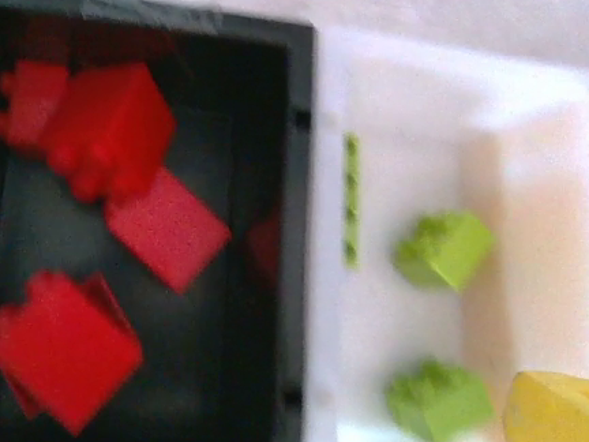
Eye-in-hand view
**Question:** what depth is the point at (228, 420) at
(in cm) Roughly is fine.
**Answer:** Approx. 22 cm

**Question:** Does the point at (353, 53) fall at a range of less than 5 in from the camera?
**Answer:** No

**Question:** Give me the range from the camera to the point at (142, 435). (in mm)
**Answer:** Approx. 222 mm

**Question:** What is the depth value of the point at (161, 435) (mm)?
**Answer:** Approx. 225 mm

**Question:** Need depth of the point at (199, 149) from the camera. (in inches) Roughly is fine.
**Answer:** Approx. 10 in

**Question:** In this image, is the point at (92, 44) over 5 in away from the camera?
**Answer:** Yes

